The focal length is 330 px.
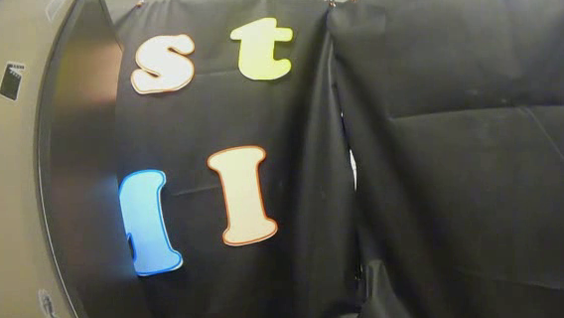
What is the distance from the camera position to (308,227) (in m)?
0.979

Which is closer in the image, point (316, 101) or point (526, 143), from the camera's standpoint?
point (526, 143)

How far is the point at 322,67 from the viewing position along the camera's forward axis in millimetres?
1079

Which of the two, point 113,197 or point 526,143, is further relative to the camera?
point 113,197

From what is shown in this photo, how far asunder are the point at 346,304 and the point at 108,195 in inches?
31.18

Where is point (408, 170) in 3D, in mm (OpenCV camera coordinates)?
(298, 24, 711)

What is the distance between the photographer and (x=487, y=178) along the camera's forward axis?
0.517 meters

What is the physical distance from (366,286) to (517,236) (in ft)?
1.850

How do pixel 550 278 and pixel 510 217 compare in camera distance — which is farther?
pixel 510 217

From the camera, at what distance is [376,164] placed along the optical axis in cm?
83.7

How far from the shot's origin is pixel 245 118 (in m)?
0.980

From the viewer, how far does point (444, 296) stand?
0.586 metres

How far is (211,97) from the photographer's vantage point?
0.953 metres

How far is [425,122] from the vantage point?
2.206ft

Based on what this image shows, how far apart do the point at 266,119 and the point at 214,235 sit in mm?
422

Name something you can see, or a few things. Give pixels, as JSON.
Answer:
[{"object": "door", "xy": [81, 196]}]

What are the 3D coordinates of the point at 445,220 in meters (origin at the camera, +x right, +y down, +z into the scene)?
(0.347, 0.140, 0.598)

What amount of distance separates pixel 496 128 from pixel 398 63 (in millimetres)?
354
